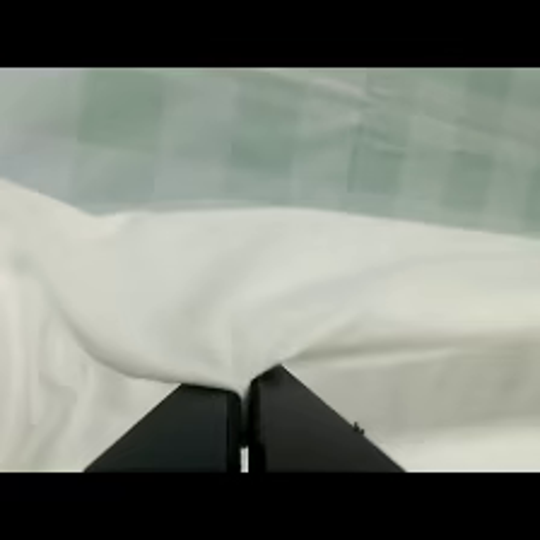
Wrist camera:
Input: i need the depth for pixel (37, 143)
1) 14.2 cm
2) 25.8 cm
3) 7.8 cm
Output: 2
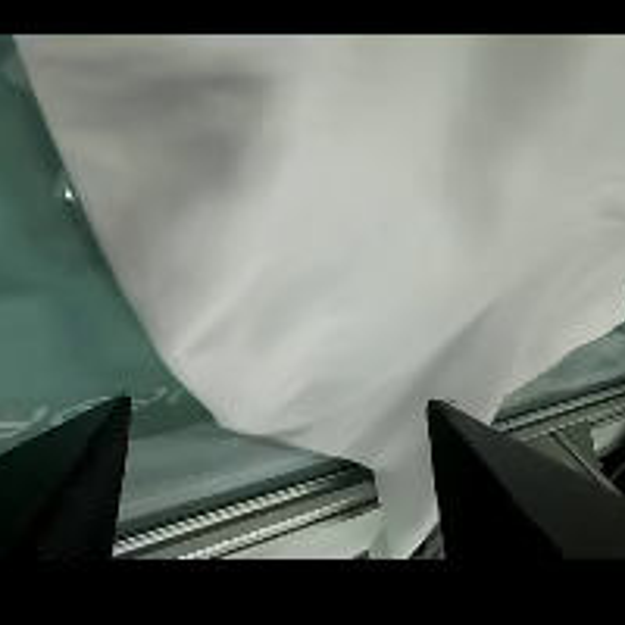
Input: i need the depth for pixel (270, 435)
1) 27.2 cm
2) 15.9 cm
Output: 1
